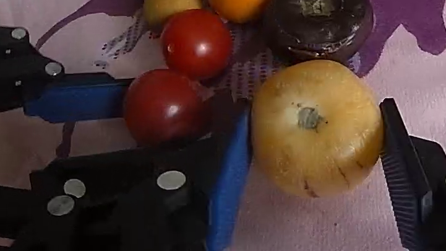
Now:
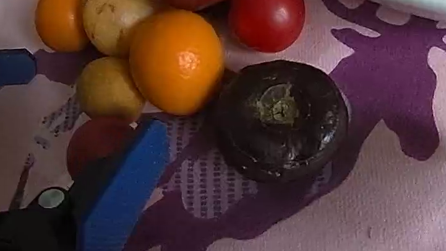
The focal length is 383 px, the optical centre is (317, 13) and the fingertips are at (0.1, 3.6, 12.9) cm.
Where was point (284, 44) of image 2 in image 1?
out of view
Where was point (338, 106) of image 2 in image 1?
[365, 3]
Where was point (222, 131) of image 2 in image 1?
[270, 28]
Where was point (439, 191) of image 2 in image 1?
out of view
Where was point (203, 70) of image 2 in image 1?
out of view
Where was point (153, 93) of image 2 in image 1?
[222, 1]
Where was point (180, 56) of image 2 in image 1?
out of view
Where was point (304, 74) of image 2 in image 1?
out of view
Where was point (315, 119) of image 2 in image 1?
[347, 11]
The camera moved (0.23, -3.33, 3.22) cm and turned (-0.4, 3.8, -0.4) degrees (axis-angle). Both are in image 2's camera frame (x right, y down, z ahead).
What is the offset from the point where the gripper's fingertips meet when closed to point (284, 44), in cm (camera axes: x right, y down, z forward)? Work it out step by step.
Same point in image 1: out of view, so can't triangulate
Depth by eye ≈ 14.0 cm
Right of the camera = (x − centre x) × depth ÷ focal length = (284 − 317) × 14.0 ÷ 383 = -1.2 cm
Down from the camera = (y − centre y) × depth ÷ focal length = (44 − 13) × 14.0 ÷ 383 = 1.1 cm
From the fingertips = (right, down, depth) − fingertips = (-1.2, 1.1, 14.0) − (0.1, 3.6, 12.9) = (-1.3, -2.5, 1.1) cm
Is that point where the fingertips would close? no
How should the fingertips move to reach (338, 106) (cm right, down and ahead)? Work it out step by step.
Same point in image 1: (365, 3)
Lens distortion: small
Corrected for the turn = (365, 3) rotated by (0.4, -3.8, 0.4) degrees = (339, 1)
Shift in y = 1 − 106 = -105 px
Pixels from centre = 1 − 13 = -12 px
Depth = (focal length × move down − pixels from centre × move ahead) ÷ shift = (383 × (-3.33) − (-12) × 3.22) ÷ (-105) = (-1275.39 − (-38.64)) ÷ (-105) = -1236.75 ÷ (-105) = 11.8 cm
Right of the camera = (x − centre x) × depth ÷ focal length = (338 − 317) × 11.8 ÷ 383 = 0.6 cm
Down from the camera = (y − centre y) × depth ÷ focal length = (106 − 13) × 11.8 ÷ 383 = 2.9 cm
From the fingertips = (right, down, depth) − fingertips = (0.6, 2.9, 11.8) − (0.1, 3.6, 12.9) = (0.5, -0.7, -1.1) cm
Is that point where the fingertips would close? yes
